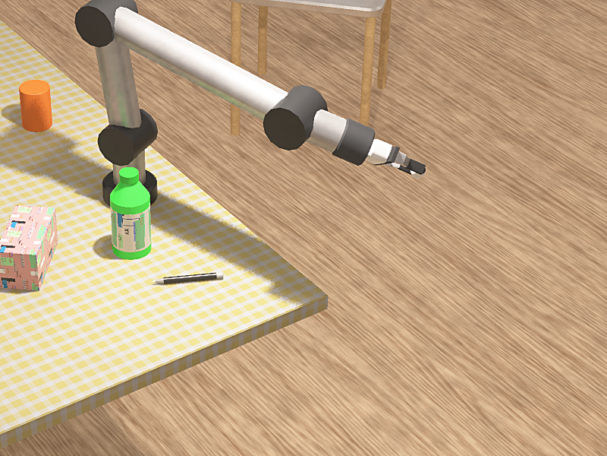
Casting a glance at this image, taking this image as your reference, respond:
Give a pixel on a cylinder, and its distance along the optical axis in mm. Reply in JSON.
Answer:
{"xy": [36, 106], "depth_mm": 2684}

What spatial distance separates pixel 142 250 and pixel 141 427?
3.522 feet

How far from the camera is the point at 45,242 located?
2.342 metres

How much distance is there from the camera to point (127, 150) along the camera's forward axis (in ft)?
8.024

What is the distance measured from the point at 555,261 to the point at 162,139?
1.212 metres

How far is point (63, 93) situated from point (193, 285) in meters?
0.650

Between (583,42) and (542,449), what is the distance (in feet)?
6.566

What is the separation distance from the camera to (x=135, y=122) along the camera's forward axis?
2.449 metres

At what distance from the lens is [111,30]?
2.333 metres

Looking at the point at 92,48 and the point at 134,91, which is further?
the point at 92,48

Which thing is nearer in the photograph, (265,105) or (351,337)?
(265,105)

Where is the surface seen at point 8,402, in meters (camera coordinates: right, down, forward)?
(-0.414, 0.245, 2.116)

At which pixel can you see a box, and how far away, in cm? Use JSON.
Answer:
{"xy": [27, 247], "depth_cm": 230.5}

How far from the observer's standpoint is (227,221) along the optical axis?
2.501m

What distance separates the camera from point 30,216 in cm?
237.2

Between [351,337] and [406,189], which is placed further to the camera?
[406,189]

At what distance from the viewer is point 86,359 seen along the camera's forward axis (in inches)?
86.53

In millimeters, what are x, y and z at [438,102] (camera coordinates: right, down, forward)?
(417, -386, 4635)

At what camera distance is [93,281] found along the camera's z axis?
2354 millimetres
